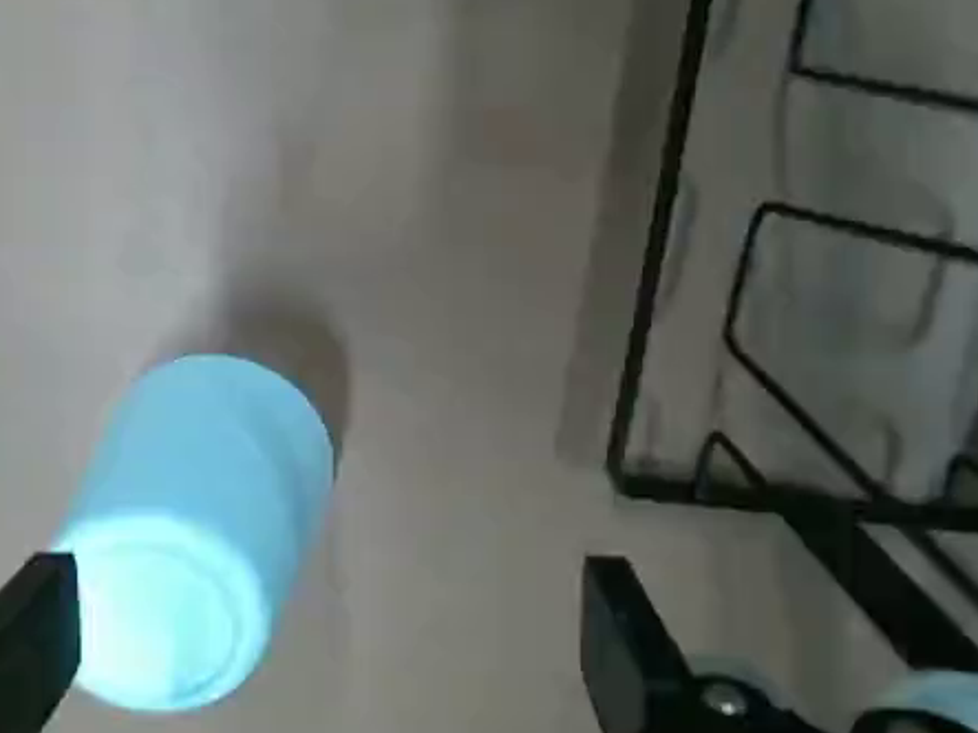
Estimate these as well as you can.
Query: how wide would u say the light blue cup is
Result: Best guess: 55 millimeters.
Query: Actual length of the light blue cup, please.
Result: Estimated 98 millimeters.
